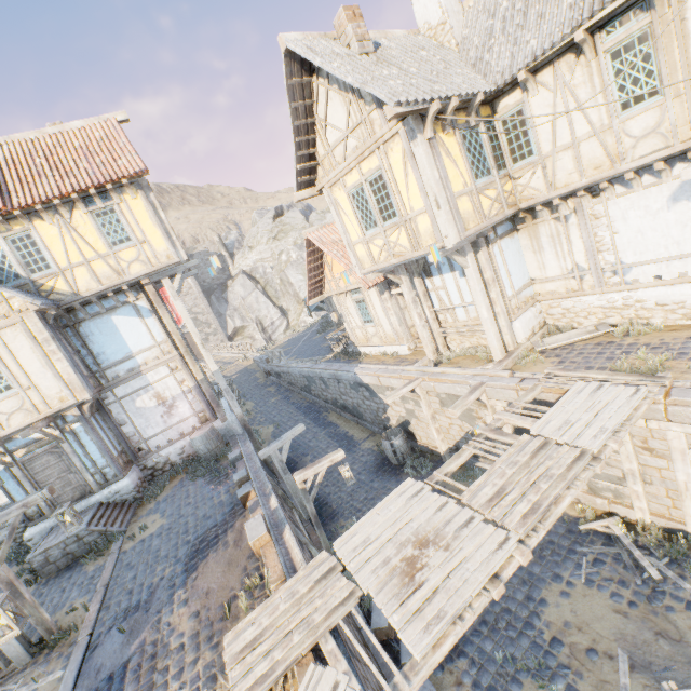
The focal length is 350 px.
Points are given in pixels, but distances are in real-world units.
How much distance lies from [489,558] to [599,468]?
2431 millimetres

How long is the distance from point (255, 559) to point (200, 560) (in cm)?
163

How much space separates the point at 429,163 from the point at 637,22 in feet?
14.4

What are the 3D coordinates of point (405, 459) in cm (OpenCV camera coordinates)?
(232, 440, 1335)

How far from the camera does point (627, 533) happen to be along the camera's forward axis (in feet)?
25.1

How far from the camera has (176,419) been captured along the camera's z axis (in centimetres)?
1328

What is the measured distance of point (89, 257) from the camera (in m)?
11.4

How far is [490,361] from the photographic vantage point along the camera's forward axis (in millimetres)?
10945

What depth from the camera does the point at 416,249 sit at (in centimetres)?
931

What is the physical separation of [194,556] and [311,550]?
9.92 ft

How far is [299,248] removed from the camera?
46.9 meters

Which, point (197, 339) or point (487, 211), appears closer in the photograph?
point (487, 211)

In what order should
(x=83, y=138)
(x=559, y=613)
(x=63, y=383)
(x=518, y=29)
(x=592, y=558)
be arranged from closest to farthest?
(x=559, y=613), (x=592, y=558), (x=518, y=29), (x=63, y=383), (x=83, y=138)

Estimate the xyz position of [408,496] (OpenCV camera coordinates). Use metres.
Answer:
(1.20, 2.85, 6.55)

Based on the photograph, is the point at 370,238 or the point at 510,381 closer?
the point at 510,381

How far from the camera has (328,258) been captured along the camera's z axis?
15.7m

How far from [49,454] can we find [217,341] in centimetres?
3695

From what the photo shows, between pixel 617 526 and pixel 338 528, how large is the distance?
7.70 m

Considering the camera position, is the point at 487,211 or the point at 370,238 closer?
the point at 487,211

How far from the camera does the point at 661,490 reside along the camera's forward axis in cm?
728

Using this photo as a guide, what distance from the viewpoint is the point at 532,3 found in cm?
816

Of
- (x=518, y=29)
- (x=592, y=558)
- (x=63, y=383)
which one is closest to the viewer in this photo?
(x=592, y=558)

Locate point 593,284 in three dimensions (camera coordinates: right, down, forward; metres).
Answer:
(7.04, -1.73, 9.81)
